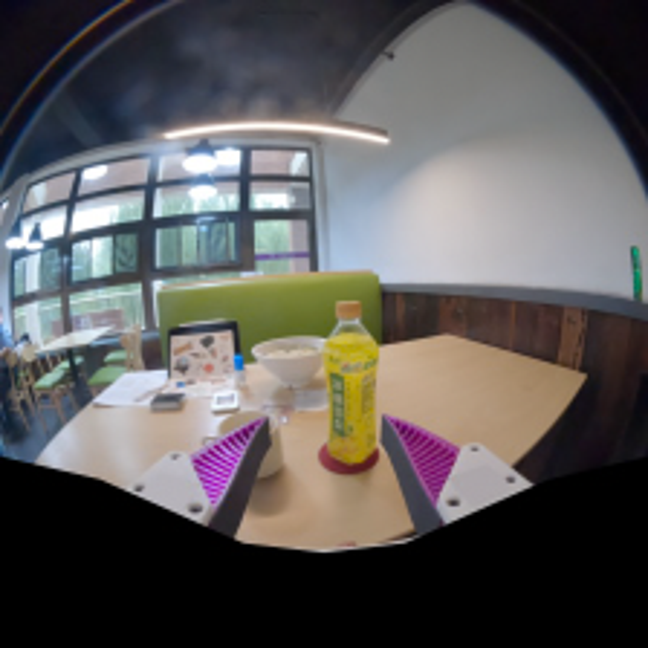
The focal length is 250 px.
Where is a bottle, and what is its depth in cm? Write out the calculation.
Location: (348, 351)
Opposite edges: (328, 383), (374, 383)
Span in the image = 374 - 328 = 46 px
Physical span: about 5.5 cm
Distance = focal length * physical span / span in the image = 250 * 5.5 / 46 = 29.9 cm
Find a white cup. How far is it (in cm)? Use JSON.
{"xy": [273, 461], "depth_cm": 29.3}
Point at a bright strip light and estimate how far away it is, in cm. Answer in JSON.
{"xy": [377, 137], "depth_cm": 113.3}
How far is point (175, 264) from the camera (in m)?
2.718
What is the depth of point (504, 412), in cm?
37.8
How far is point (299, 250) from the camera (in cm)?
330.2
